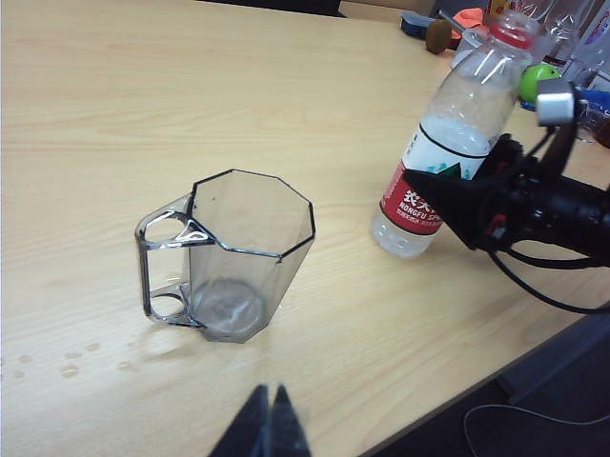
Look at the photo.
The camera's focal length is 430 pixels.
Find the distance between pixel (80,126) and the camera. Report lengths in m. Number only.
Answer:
0.464
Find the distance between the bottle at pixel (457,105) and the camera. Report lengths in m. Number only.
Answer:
0.347
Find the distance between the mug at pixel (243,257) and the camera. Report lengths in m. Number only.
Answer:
0.248
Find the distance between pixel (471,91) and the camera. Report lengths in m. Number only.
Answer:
0.340
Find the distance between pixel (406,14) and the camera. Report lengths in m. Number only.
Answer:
1.187
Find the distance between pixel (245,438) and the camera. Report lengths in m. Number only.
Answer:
0.079
